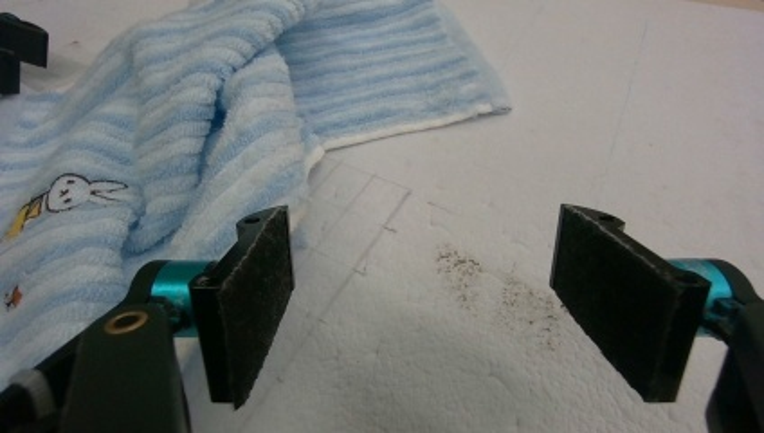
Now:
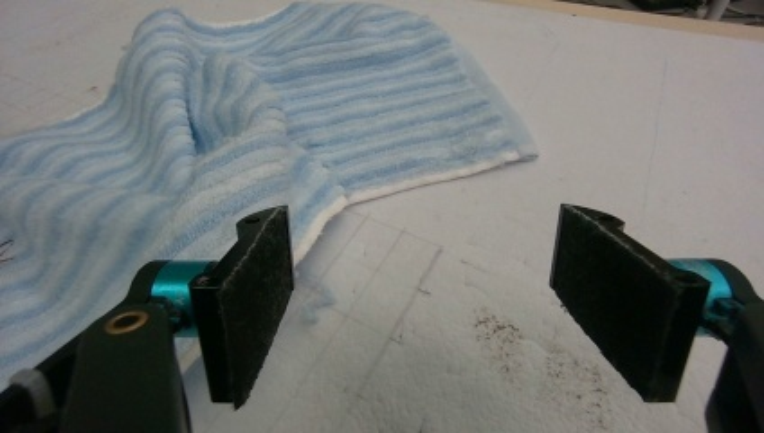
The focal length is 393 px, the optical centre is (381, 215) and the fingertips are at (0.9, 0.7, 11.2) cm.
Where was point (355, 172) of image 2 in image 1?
[329, 120]
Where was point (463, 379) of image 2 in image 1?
[422, 307]
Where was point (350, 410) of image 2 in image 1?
[311, 332]
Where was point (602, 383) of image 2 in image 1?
[554, 310]
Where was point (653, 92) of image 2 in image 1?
[630, 53]
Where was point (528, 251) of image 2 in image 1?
[495, 195]
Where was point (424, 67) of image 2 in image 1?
[406, 26]
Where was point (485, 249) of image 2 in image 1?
[453, 193]
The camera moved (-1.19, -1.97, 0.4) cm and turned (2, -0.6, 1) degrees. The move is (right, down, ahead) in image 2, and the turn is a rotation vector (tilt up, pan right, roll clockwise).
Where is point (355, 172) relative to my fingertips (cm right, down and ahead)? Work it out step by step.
Same point in image 1: (329, 120)
Lens distortion: small
With the camera's turn undone = (329, 120) rotated by (-2, 0.6, -1) degrees = (332, 135)
Parallax in y = 135 − 172 = -37 px
Pixels from centre = 135 − 215 = -80 px
Depth = (focal length × move down − pixels from centre × move ahead) ÷ parallax = (393 × (-1.97) − (-80) × 0.4) ÷ (-37) = (-774.21 − (-32)) ÷ (-37) = -742.21 ÷ (-37) = 20.1 cm
Right of the camera = (x − centre x) × depth ÷ focal length = (355 − 381) × 20.1 ÷ 393 = -1.3 cm
Down from the camera = (y − centre y) × depth ÷ focal length = (172 − 215) × 20.1 ÷ 393 = -2.2 cm
Offset = (right, down, depth) − fingertips = (-1.3, -2.2, 20.1) − (0.9, 0.7, 11.2) = (-2.2, -2.9, 8.9) cm
Is that point where the fingertips would close? no
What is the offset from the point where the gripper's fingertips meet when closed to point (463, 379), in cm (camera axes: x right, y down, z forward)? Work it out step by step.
Same point in image 1: (422, 307)
Lens distortion: small
With the camera's turn undone = (422, 307) rotated by (-2, 0.6, -1) degrees = (428, 321)
Parallax in y = 321 − 379 = -58 px
Pixels from centre = 321 − 215 = 106 px
Depth = (focal length × move down − pixels from centre × move ahead) ÷ parallax = (393 × (-1.97) − 106 × 0.4) ÷ (-58) = (-774.21 − 42.4) ÷ (-58) = -816.61 ÷ (-58) = 14.1 cm
Right of the camera = (x − centre x) × depth ÷ focal length = (463 − 381) × 14.1 ÷ 393 = 2.9 cm
Down from the camera = (y − centre y) × depth ÷ focal length = (379 − 215) × 14.1 ÷ 393 = 5.9 cm
Offset = (right, down, depth) − fingertips = (2.9, 5.9, 14.1) − (0.9, 0.7, 11.2) = (2.0, 5.2, 2.9) cm
Is that point where the fingertips would close? no
